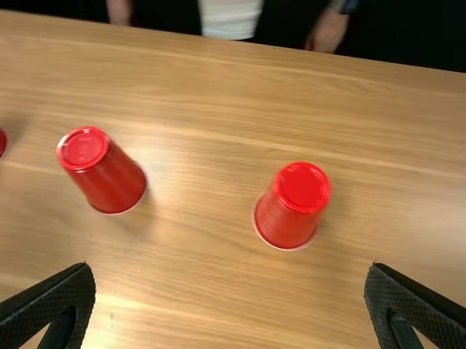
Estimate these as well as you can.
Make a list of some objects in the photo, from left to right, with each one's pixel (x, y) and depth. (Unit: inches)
1. red plastic cup: [111, 182], 14.3 in
2. red plastic cup: [287, 217], 12.6 in

